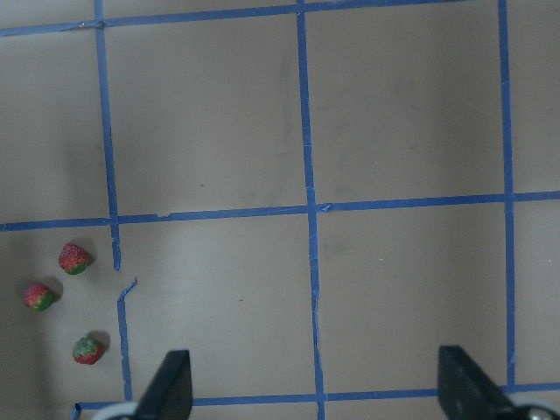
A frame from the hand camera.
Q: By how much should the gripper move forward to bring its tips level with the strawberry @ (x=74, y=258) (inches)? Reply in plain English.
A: The approach depth from the fingertips to the strawberry @ (x=74, y=258) is about 12.9 in.
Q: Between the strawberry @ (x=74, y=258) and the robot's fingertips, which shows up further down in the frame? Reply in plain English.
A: The robot's fingertips are further down in the frame.
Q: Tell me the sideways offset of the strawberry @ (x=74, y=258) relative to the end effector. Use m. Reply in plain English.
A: Lining my fingers up with the strawberry @ (x=74, y=258) takes a sideways move of 0.266 m left.
